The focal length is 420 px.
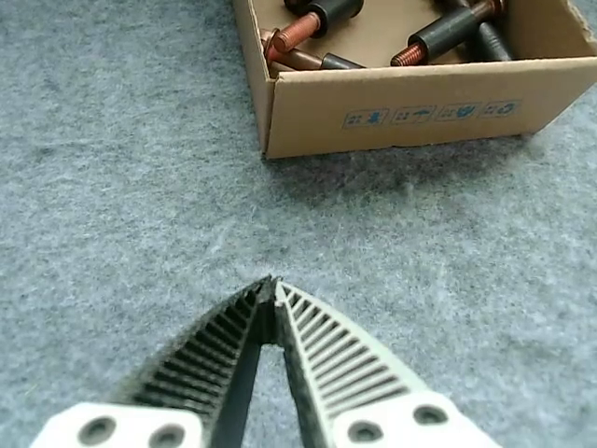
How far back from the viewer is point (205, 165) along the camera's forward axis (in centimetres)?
19.6

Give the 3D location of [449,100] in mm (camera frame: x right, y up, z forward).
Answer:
(65, 53, 181)

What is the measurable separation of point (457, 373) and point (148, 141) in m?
0.169

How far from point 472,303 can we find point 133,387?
5.73 inches

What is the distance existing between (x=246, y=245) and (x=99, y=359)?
0.070 metres

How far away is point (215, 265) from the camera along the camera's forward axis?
0.578 feet

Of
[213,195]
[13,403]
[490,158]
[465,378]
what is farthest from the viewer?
[490,158]

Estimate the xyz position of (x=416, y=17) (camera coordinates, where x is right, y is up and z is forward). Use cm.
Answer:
(7.2, 12.5, 25.5)

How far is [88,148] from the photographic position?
19.3cm

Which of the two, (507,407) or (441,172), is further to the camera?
(441,172)

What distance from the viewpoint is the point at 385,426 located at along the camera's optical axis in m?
0.071

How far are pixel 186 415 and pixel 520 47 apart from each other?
255 mm

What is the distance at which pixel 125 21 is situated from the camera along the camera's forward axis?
9.08 inches

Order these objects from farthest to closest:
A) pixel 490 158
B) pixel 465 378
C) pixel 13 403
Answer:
pixel 490 158 → pixel 465 378 → pixel 13 403

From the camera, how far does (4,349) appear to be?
0.153m

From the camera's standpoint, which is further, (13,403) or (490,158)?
(490,158)

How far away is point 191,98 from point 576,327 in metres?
0.207

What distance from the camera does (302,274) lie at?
17.9 centimetres

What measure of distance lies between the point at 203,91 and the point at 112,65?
0.159 feet

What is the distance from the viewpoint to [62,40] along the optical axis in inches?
8.65

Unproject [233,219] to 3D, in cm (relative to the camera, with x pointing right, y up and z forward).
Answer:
(-2.8, 0.2, 18.6)

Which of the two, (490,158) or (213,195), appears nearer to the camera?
(213,195)

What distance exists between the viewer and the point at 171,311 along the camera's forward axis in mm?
166
